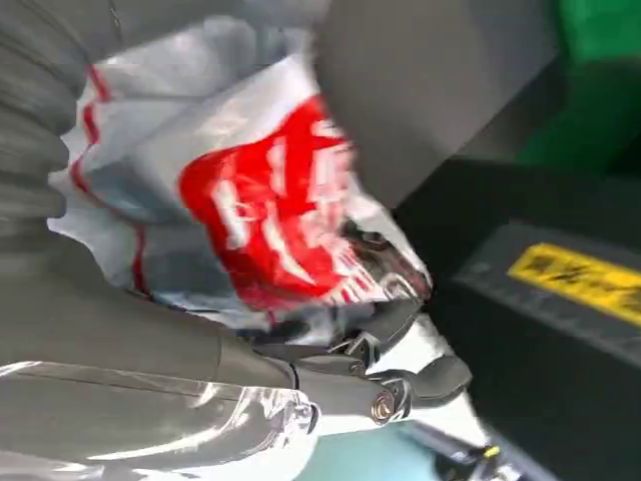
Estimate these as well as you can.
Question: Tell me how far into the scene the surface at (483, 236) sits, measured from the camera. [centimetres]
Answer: Around 25.6 cm.

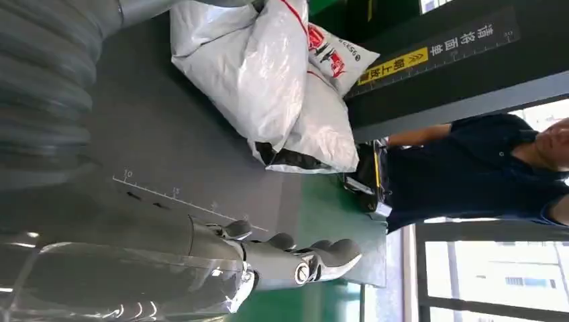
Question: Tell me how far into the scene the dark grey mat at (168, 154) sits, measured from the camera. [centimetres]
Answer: Around 29.5 cm.

